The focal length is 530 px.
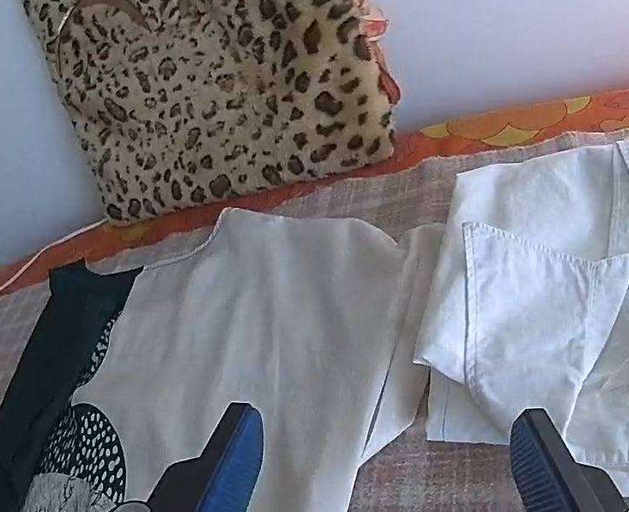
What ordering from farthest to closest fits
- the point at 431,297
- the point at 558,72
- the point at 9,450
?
the point at 558,72 > the point at 9,450 > the point at 431,297

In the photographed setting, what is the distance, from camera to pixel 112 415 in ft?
1.222

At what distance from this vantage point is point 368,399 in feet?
0.861

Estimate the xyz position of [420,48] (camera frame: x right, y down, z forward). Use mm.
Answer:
(105, -218, 515)

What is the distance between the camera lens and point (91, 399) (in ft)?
1.304

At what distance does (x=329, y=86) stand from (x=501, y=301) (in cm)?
27.4

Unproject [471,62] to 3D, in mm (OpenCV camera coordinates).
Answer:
(160, -206, 513)

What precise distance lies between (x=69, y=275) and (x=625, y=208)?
536mm

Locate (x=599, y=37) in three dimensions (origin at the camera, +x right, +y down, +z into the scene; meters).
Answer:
(0.288, -0.232, 0.457)

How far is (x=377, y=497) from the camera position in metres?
0.245

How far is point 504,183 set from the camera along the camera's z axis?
31.4cm

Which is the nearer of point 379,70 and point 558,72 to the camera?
point 379,70

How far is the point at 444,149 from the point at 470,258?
0.675ft

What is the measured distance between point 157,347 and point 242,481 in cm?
33.0

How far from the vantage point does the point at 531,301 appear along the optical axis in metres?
0.244

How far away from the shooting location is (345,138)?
0.457 metres

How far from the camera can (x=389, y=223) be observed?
1.284 feet

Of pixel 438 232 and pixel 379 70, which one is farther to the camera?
pixel 379 70

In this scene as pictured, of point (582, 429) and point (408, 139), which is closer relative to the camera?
point (582, 429)

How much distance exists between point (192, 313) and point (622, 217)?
31.8 cm

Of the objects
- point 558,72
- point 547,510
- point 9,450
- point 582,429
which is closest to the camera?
point 547,510

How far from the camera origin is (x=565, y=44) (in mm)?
473

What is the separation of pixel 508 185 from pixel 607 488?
0.260 metres
